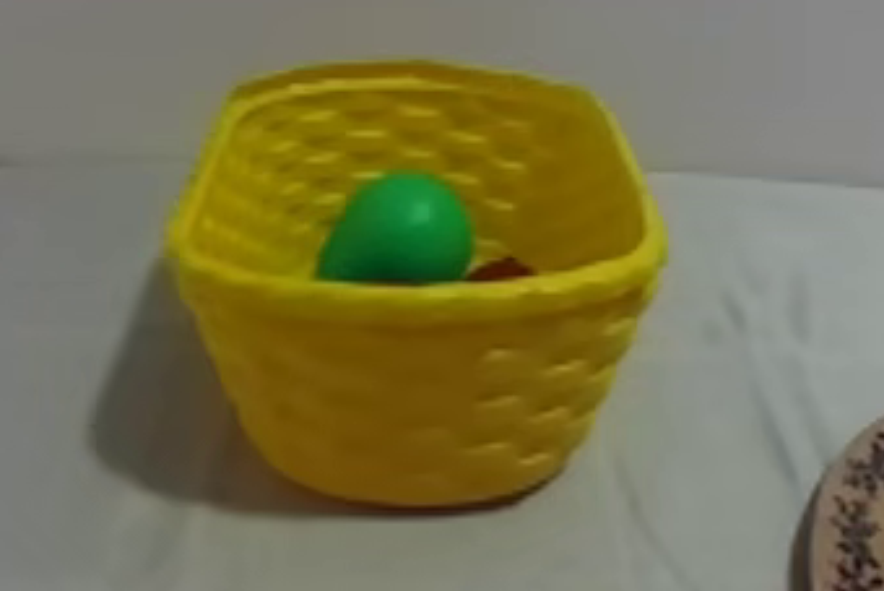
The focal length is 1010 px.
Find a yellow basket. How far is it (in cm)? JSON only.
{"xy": [414, 391], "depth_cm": 34.3}
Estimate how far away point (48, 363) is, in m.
0.488
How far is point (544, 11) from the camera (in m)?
0.612
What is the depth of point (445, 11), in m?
0.616
